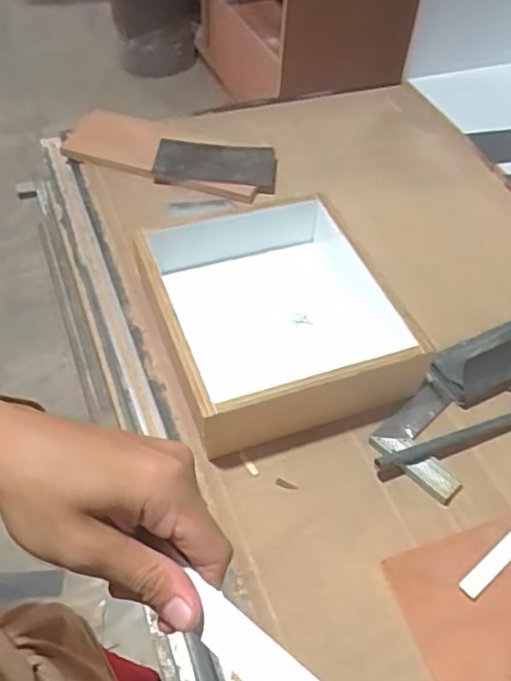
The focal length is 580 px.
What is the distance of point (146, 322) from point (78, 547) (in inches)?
29.15

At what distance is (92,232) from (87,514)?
1.004m

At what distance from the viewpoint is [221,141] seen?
1371 mm

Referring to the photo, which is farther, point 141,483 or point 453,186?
point 453,186

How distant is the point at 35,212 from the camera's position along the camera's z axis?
7.527 ft

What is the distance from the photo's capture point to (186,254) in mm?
1066

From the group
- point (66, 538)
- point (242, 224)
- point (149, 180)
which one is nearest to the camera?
point (66, 538)

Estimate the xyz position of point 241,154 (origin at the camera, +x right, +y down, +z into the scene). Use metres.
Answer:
(-0.030, -0.404, 1.316)

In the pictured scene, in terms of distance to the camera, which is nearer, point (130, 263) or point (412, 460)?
point (412, 460)

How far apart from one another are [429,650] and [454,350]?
0.462m

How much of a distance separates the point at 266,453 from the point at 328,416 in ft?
0.352

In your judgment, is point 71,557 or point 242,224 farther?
point 242,224

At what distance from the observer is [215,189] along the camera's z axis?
1217mm

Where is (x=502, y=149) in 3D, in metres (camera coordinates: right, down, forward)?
(0.669, -0.514, 1.614)

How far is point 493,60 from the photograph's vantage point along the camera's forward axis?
5.352ft

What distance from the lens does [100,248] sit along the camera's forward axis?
115.1cm

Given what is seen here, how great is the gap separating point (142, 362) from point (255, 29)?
210.1 centimetres

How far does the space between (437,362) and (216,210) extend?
505 mm

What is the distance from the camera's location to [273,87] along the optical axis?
2.520 m

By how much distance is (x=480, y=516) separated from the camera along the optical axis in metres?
0.788

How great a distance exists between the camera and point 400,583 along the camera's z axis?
71.2 centimetres

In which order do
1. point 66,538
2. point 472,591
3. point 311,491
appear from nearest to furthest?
point 66,538 → point 472,591 → point 311,491

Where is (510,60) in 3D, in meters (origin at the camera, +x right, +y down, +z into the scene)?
(0.693, -0.755, 1.638)
